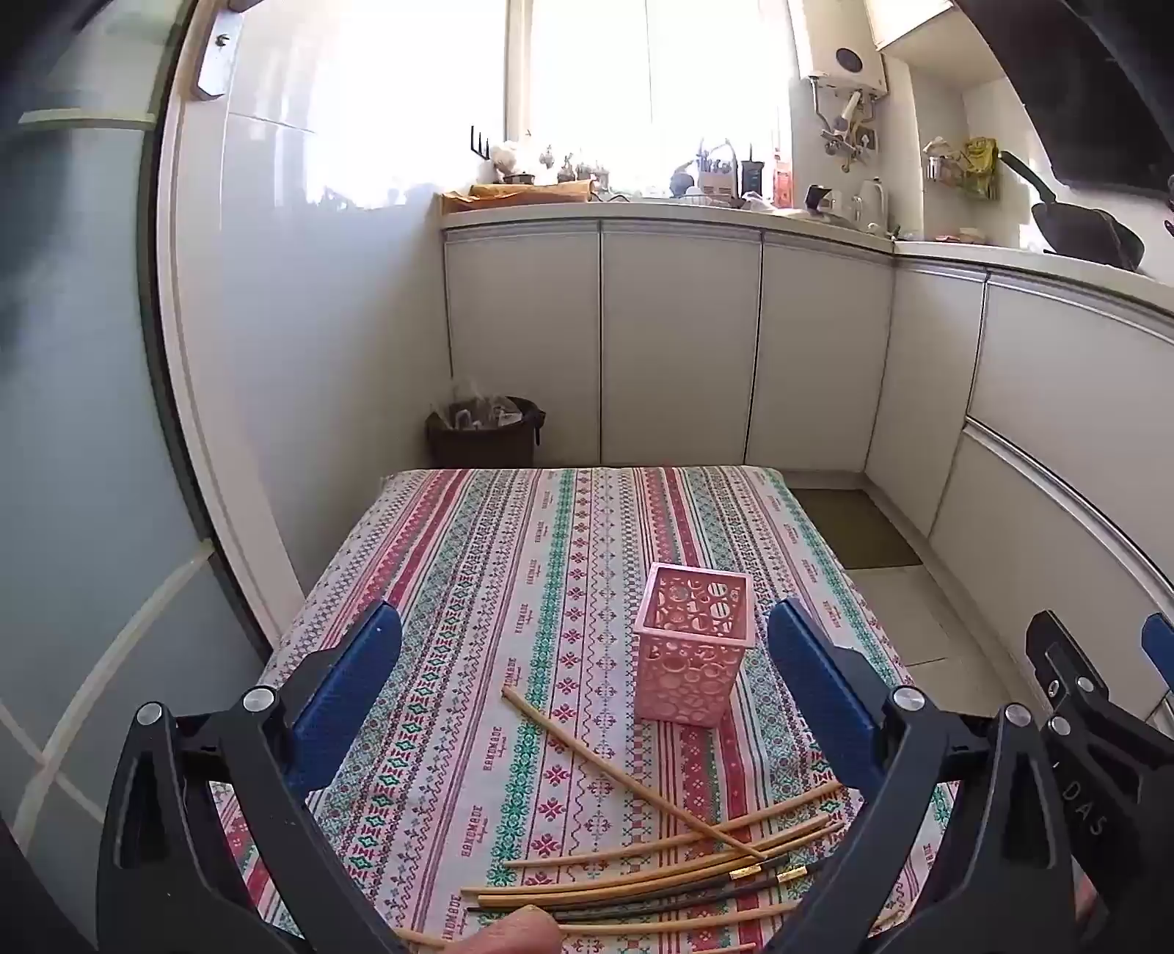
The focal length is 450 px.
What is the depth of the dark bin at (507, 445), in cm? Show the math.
True span ≈ 26.5 cm
Edge pixels: (425, 431), (539, 431)
Span in pixels = 539 − 425 = 114 px
Distance = focal length × true span / span in pixels = 450 × 26.5 / 114 = 104.6 cm
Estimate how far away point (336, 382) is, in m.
0.65
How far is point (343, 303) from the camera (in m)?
0.63
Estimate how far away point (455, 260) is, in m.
1.02
